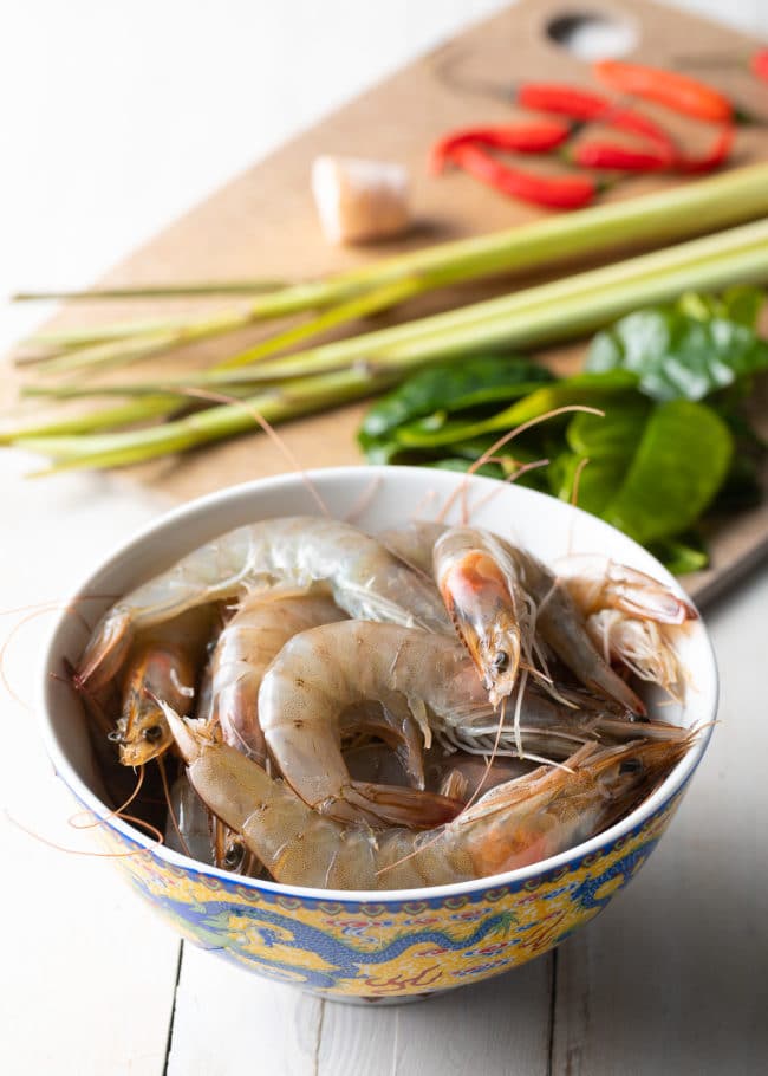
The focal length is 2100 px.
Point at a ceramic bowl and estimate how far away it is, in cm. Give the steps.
Position in the image: (372, 921)
Opposite edges: (150, 529), (533, 954)
Size in pixels = sqrt((533 - 150)**2 + (954 - 529)**2) = 572 px
True size ~ 11.9 cm
Distance = focal length * true size / size in pixels = 2100 * 11.9 / 572 = 43.7 cm
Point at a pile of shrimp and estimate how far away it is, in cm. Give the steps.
Position in the image: (384, 701)
Opposite edges: (86, 701), (682, 697)
Size in pixels = sqrt((682 - 86)**2 + (701 - 697)**2) = 596 px
True size ~ 12.9 cm
Distance = focal length * true size / size in pixels = 2100 * 12.9 / 596 = 45.5 cm
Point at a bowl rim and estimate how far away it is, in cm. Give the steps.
Position in the image: (353, 895)
Opposite edges: (41, 654), (689, 772)
Size in pixels = sqrt((689 - 41)**2 + (772 - 654)**2) = 659 px
True size ~ 13.5 cm
Distance = focal length * true size / size in pixels = 2100 * 13.5 / 659 = 43.0 cm
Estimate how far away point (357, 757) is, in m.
0.457
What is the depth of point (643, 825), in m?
0.428
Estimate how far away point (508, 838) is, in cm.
42.8
